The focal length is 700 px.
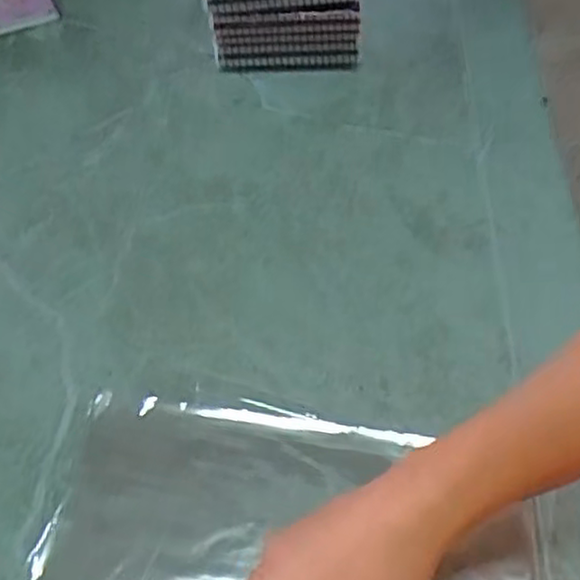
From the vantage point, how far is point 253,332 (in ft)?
1.506

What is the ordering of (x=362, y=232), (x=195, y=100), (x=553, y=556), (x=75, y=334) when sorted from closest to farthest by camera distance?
(x=553, y=556) → (x=75, y=334) → (x=362, y=232) → (x=195, y=100)

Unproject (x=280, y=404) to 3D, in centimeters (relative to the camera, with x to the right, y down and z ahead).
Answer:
(-0.5, 6.8, 42.3)

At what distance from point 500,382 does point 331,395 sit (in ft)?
0.346

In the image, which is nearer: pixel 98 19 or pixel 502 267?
pixel 502 267

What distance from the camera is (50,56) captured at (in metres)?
0.653

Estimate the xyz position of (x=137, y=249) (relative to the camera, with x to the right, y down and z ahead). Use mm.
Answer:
(-111, -30, 507)

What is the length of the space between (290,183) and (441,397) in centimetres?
20.5

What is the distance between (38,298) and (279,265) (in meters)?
0.168

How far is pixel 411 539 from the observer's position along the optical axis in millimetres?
278

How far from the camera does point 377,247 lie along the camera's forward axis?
19.74 inches

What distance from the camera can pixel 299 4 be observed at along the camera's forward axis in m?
0.593

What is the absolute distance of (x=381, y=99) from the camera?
596 mm

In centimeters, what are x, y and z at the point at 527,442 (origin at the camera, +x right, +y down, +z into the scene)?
(9.5, 6.0, 28.9)

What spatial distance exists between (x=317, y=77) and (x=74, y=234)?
0.265 m

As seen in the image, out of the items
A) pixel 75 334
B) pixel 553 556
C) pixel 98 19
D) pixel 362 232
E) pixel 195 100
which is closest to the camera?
pixel 553 556

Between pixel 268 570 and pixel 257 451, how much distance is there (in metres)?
0.110

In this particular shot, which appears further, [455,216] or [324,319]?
[455,216]

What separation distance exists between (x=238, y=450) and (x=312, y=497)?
1.95 inches

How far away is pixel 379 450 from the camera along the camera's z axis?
407mm

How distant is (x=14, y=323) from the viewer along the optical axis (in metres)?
0.471

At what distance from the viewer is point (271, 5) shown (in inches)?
23.30
